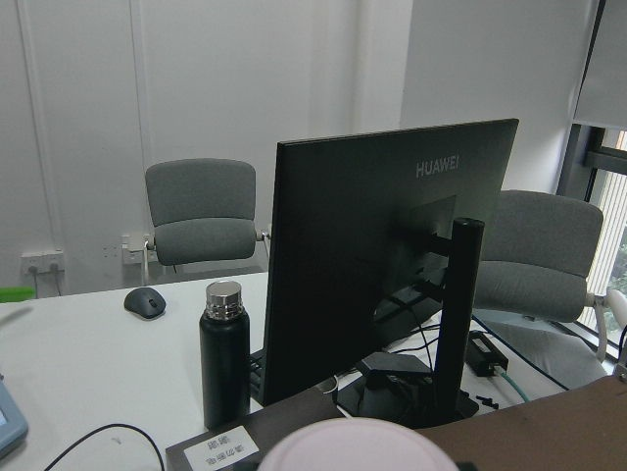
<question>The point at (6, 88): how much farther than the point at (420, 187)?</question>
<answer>125.3 centimeters</answer>
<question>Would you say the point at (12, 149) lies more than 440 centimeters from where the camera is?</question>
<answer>nope</answer>
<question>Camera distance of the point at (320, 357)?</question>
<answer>56.9 centimeters</answer>
